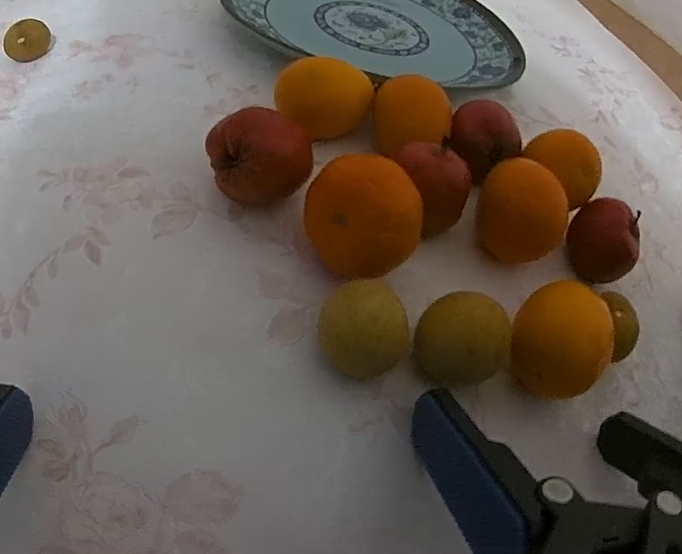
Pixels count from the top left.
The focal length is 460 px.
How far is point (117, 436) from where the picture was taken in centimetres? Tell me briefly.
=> About 10.0 centimeters from the camera.
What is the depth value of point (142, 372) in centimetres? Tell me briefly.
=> Around 11.1 centimeters.
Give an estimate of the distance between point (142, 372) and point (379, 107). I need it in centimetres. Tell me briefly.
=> Close to 12.3 centimeters.
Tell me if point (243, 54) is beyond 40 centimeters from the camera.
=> No
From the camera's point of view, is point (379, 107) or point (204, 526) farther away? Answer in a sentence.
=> Point (379, 107) is more distant.
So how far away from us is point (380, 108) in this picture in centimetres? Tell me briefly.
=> About 16.3 centimeters from the camera.
